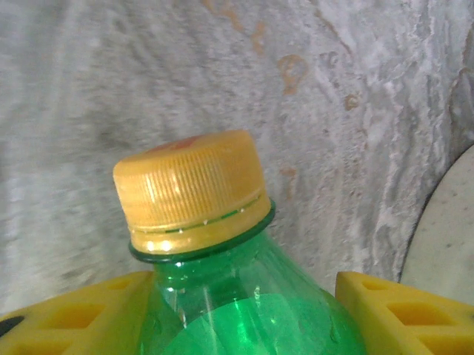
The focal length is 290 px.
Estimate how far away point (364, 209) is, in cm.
14.0
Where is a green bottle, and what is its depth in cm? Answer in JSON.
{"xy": [229, 295], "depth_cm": 7.0}
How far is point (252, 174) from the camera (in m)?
0.078
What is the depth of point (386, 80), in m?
0.139
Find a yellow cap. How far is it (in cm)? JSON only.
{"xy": [193, 192], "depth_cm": 6.9}
